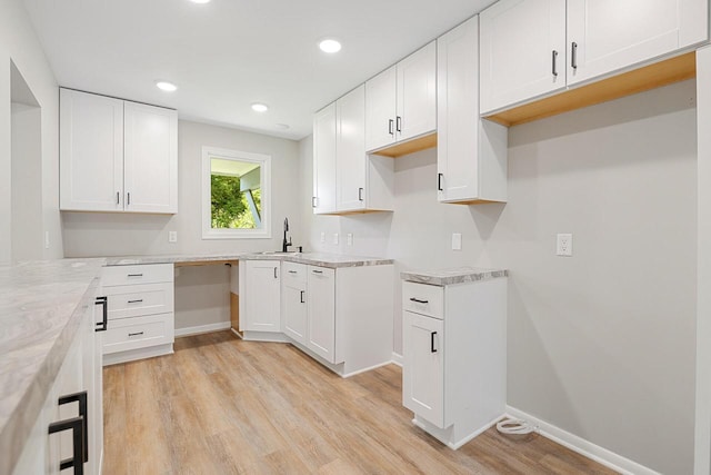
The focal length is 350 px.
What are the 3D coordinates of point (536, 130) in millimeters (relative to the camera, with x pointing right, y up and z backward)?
(1076, 636, -2100)

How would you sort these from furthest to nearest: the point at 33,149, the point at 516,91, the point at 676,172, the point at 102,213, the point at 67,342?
the point at 102,213, the point at 33,149, the point at 516,91, the point at 676,172, the point at 67,342

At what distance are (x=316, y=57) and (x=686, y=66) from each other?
6.94ft

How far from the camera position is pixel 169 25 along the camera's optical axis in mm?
2203

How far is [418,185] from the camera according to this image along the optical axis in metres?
2.92

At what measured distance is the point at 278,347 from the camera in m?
3.49

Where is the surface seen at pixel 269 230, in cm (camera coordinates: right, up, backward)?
(-112, 9, -459)

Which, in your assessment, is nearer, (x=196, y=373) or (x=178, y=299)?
(x=196, y=373)

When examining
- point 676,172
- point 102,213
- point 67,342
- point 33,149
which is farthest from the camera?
point 102,213

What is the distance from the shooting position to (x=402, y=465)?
175 centimetres

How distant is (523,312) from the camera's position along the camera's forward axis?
2148 mm

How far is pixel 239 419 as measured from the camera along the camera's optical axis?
217 cm

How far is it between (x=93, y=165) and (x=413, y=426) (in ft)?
11.3

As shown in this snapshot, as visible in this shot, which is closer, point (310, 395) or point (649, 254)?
point (649, 254)

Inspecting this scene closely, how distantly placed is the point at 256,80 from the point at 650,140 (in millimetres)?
2733

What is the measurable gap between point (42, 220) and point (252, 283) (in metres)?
1.73

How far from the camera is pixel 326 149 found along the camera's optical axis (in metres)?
3.55

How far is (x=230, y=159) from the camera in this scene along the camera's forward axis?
14.2 ft

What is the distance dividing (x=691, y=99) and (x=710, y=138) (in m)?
0.49

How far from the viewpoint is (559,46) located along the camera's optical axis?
170 centimetres

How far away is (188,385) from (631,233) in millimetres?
2983

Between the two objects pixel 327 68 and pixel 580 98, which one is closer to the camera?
pixel 580 98

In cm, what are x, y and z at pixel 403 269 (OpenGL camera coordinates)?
(42, -28, -305)
